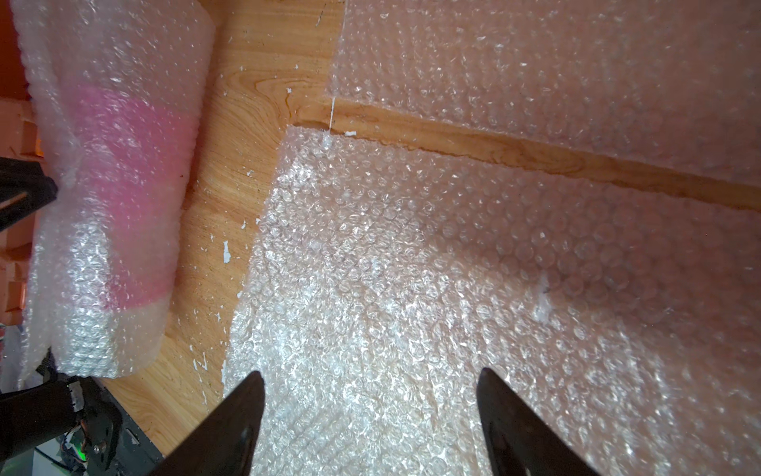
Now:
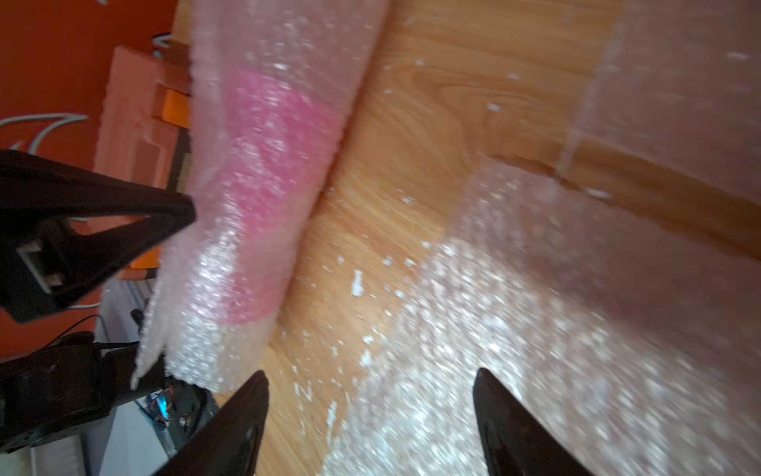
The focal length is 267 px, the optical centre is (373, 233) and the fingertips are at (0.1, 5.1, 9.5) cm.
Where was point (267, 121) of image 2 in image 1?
[114, 124]
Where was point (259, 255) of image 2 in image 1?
[133, 240]
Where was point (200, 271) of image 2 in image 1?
[73, 262]
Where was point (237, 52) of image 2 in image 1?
[73, 72]
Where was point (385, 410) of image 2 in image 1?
[255, 344]
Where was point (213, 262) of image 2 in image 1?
[85, 251]
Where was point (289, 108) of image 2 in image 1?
[133, 112]
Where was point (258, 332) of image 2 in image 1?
[149, 314]
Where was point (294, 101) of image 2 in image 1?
[137, 106]
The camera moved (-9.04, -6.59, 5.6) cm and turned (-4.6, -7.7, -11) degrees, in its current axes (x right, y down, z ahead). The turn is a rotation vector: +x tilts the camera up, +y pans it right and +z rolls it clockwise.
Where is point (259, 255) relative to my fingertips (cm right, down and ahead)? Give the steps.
Match in image 1: (133, 240)
Lens distortion: small
With the camera's turn undone = (133, 240) rotated by (4.6, 7.7, 11) degrees = (194, 181)
Shift in y = 181 − 255 = -74 px
Pixels from centre = 181 − 233 = -52 px
Depth = (focal length × move down − pixels from centre × move ahead) / shift = (267 × (-6.59) − (-52) × 5.6) / (-74) = (-1759.53 − (-291.2)) / (-74) = -1468.33 / (-74) = 19.8 cm
Right of the camera = (x − centre x) × depth / focal length = (259 − 373) × 19.8 / 267 = -8.5 cm
Down from the camera = (y − centre y) × depth / focal length = (255 − 233) × 19.8 / 267 = 1.6 cm
Offset = (right, down, depth) − fingertips = (-8.5, 1.6, 19.8) − (0.1, 5.1, 9.5) = (-8.6, -3.5, 10.3) cm
Between the fingers? no
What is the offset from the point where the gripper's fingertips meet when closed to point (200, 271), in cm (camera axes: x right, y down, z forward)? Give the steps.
Match in image 1: (73, 262)
Lens distortion: small
With the camera's turn undone = (73, 262) rotated by (4.6, 7.7, 11) degrees = (145, 191)
Shift in y = 191 − 271 = -80 px
Pixels from centre = 191 − 233 = -42 px
Depth = (focal length × move down − pixels from centre × move ahead) / shift = (267 × (-6.59) − (-42) × 5.6) / (-80) = (-1759.53 − (-235.2)) / (-80) = -1524.33 / (-80) = 19.1 cm
Right of the camera ≈ -12.4 cm
Down from the camera ≈ 2.5 cm
Offset = (right, down, depth) − fingertips = (-12.4, 2.5, 19.1) − (0.1, 5.1, 9.5) = (-12.5, -2.6, 9.6) cm
Between the fingers? no
